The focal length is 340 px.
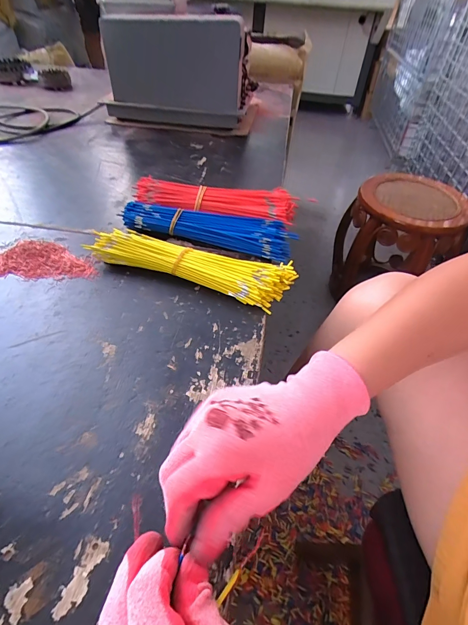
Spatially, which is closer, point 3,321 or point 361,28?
point 3,321

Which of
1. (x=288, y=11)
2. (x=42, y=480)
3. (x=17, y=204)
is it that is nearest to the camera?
(x=42, y=480)

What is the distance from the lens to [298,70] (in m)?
1.089

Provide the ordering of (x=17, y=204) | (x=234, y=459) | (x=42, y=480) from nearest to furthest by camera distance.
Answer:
(x=234, y=459) → (x=42, y=480) → (x=17, y=204)

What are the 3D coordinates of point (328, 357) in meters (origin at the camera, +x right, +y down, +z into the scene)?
(0.070, 0.033, 0.247)

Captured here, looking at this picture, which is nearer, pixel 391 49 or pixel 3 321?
pixel 3 321

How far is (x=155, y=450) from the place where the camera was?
0.291 metres

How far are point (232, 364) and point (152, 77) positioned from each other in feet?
2.377

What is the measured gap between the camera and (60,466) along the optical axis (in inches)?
11.10

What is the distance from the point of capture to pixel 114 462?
284mm

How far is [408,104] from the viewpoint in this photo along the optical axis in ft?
5.437

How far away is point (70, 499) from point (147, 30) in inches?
33.26

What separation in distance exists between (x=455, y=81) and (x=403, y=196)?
1.742ft

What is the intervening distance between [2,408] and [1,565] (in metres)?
0.133

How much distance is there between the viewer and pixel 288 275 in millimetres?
428

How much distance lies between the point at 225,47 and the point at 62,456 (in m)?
0.785

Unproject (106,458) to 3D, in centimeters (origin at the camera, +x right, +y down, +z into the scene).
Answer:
(-10.9, 12.4, 28.6)

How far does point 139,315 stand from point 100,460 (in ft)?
0.543

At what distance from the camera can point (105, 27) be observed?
2.276ft

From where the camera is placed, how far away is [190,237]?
1.598 feet

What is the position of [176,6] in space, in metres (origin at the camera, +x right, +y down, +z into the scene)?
(-0.123, -0.655, 0.719)

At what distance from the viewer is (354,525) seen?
739 millimetres

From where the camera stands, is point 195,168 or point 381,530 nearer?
point 381,530
